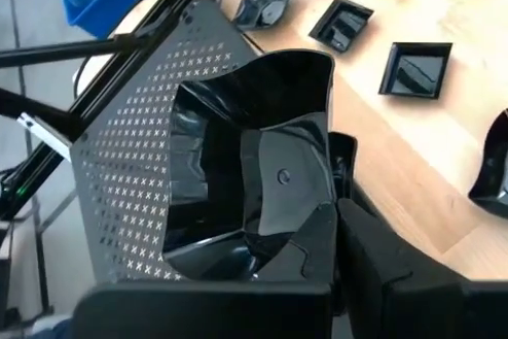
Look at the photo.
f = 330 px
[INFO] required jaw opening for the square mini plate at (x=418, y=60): 5.9 cm.
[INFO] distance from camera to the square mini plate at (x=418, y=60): 35.0 cm.
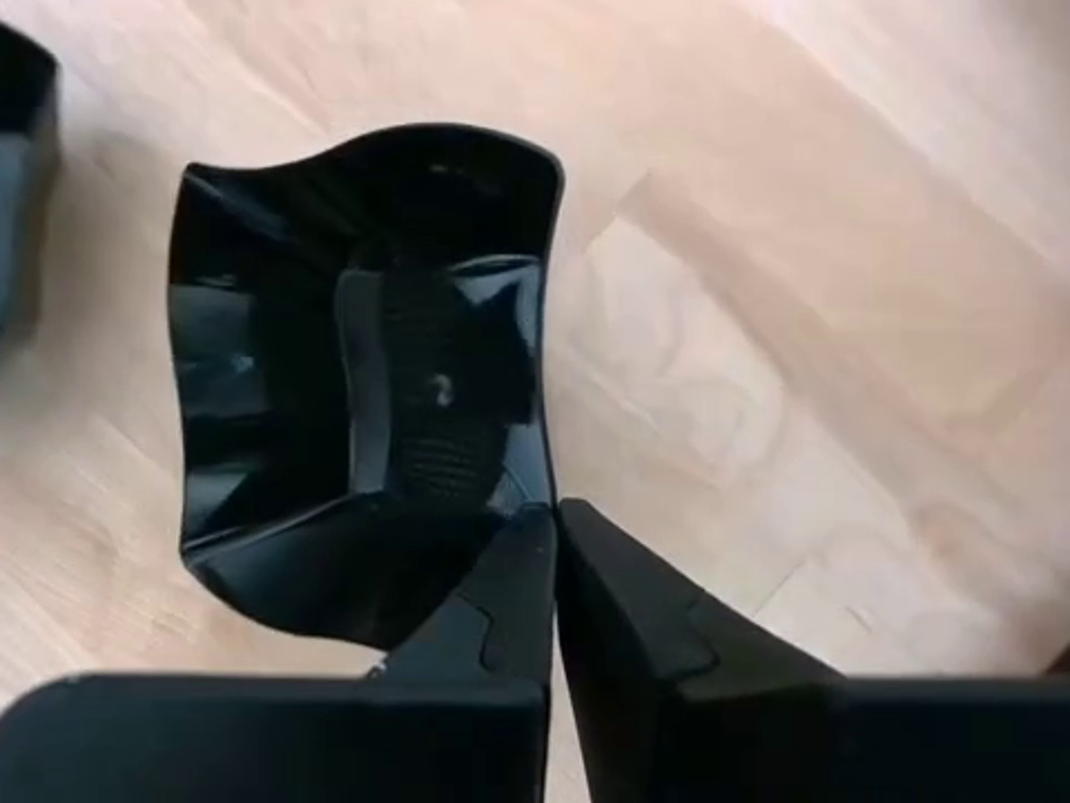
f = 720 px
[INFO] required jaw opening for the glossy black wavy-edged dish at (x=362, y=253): 6.9 cm.
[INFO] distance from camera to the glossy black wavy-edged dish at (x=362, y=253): 13.1 cm.
